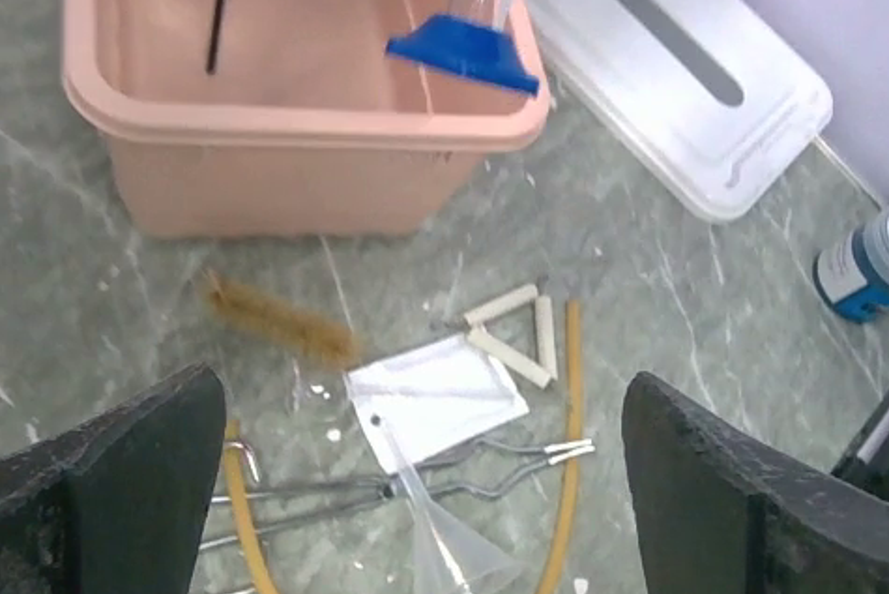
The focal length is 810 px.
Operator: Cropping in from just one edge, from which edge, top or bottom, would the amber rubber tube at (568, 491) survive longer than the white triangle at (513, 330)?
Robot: top
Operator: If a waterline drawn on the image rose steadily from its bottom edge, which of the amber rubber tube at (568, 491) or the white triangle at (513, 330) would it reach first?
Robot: the amber rubber tube
